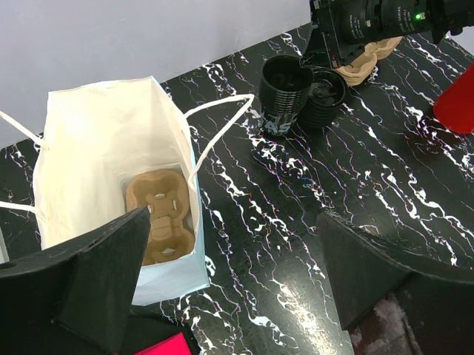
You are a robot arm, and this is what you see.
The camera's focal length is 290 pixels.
Measured sideways from the fingers, the position of the black cup at (285, 84) is 8.7 centimetres to the right.
The separation between the fingertips and the white bag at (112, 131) measures 29.6 centimetres.
For alignment with the brown pulp cup carrier at (160, 190), the direction of travel is left.
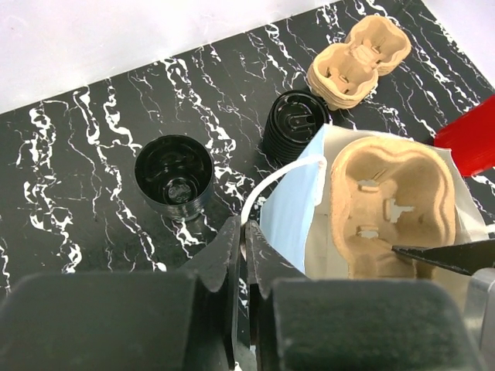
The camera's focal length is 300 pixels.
Measured sideways from the fingers, the position of the black cup at (298, 114) is 7.6 centimetres to the right.
